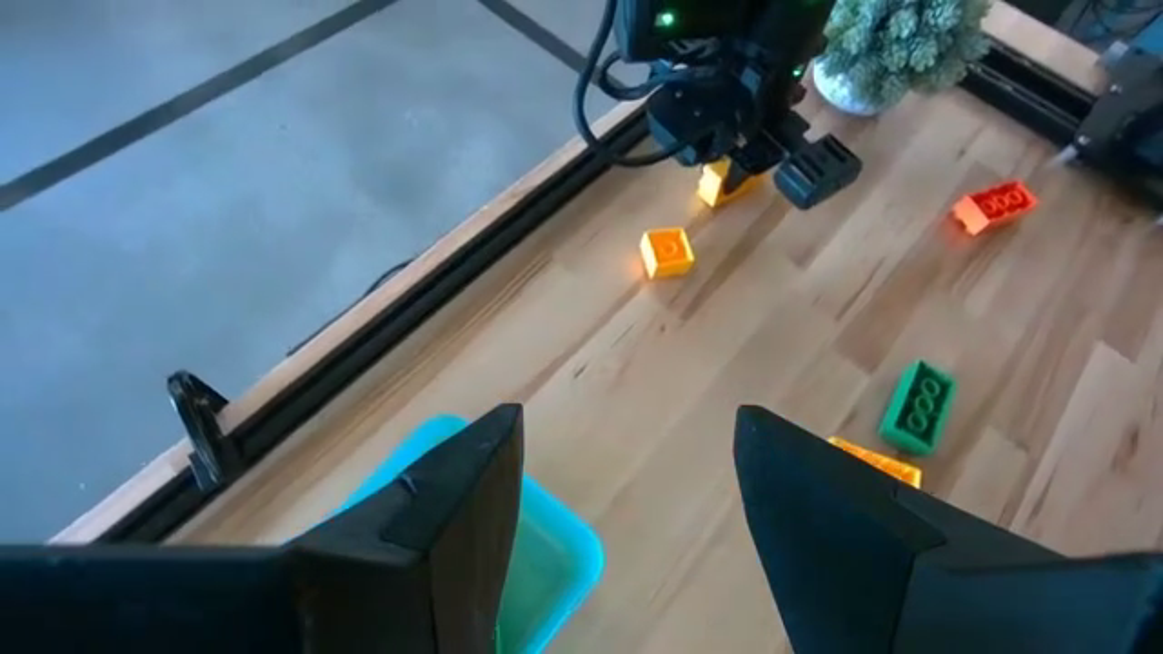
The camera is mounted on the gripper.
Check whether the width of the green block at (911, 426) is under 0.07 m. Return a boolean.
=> True
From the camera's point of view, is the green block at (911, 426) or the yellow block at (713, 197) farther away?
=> yellow block
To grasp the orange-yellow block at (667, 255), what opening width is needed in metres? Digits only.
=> 0.04
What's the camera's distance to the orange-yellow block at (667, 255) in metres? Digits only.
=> 0.47
